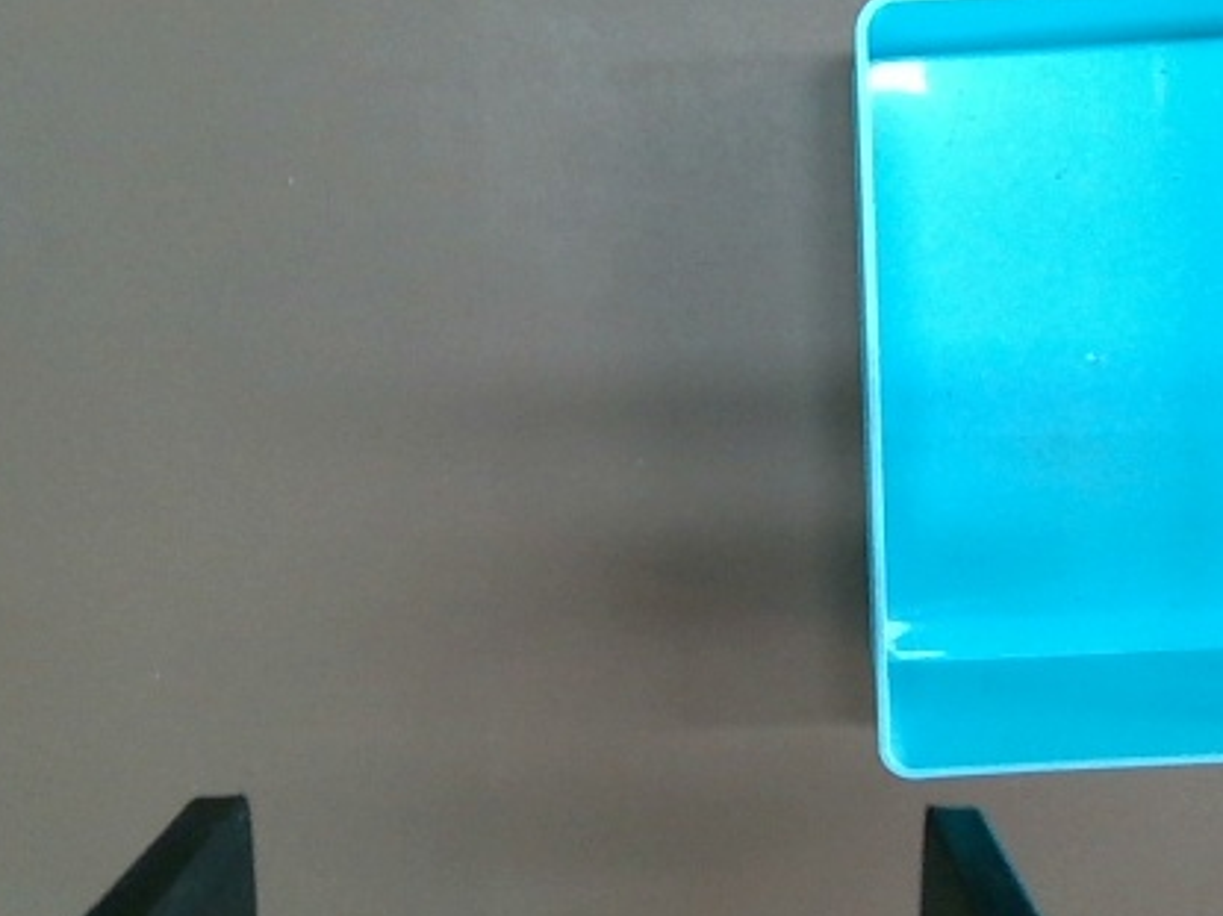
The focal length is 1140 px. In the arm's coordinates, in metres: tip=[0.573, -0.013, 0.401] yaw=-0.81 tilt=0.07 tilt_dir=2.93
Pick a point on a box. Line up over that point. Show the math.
Box: at (1094, 357)
Where the gripper would land: (688, 415)
Gap right in the picture ≈ 0.195 m
Gap up in the picture ≈ 0.028 m
Picture right, in the arm's axes = (cos(yaw), sin(yaw)) = (cos(-0.81), sin(-0.81)) = (0.689, -0.724)
Picture up, in the arm's axes = (-sin(yaw), cos(yaw)) = (0.724, 0.689)
Move = gap right × picture right + gap up × picture up = 0.195 × (0.689, -0.724) + 0.028 × (0.724, 0.689) = (0.155, -0.122) m
Target = tip + move = (0.573, -0.013) + (0.155, -0.122) = (0.728, -0.135) m
Length of the move = √(0.155² + (-0.122)²) = 0.197 m
Lined up before the move (within 0.02 m)? 0.197 ≥ 0.02, so no
